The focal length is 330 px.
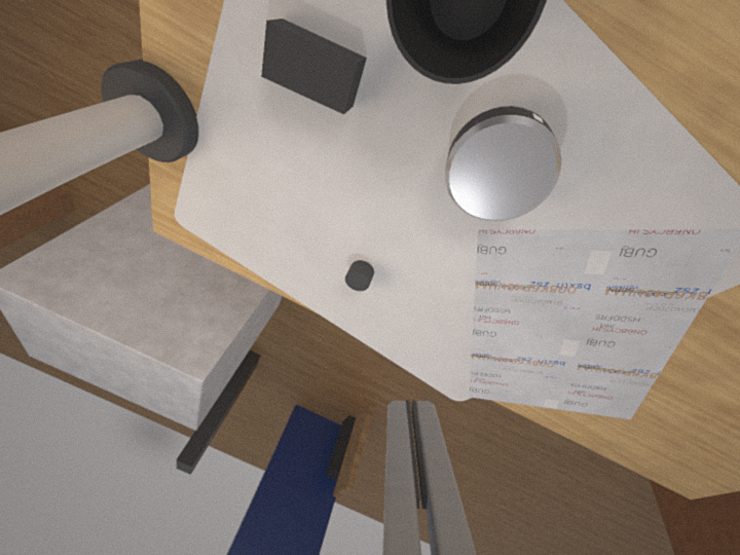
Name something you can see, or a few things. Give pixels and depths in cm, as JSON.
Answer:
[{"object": "can", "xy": [503, 163], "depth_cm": 25.2}, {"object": "block", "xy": [311, 65], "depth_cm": 25.1}, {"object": "cap", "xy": [360, 275], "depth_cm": 38.0}]

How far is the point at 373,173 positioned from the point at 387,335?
236mm

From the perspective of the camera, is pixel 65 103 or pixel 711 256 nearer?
pixel 711 256

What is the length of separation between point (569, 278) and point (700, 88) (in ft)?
0.565

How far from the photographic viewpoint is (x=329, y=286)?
0.435 meters

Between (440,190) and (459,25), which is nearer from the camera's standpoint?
(459,25)

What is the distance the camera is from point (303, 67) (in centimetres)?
25.3

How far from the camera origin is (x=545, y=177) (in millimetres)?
251

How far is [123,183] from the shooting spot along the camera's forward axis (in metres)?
1.587

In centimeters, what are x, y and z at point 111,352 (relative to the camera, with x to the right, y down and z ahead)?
(-81.2, 23.4, 104.7)

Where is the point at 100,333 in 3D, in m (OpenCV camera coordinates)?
(-0.804, 0.167, 0.992)

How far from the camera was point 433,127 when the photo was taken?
0.924 ft

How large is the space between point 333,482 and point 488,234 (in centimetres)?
254.9

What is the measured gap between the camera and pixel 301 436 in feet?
8.112

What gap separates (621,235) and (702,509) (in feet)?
7.451

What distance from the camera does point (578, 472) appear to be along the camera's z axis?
7.199 feet

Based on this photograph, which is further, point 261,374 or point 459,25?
point 261,374

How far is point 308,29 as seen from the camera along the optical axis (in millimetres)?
259
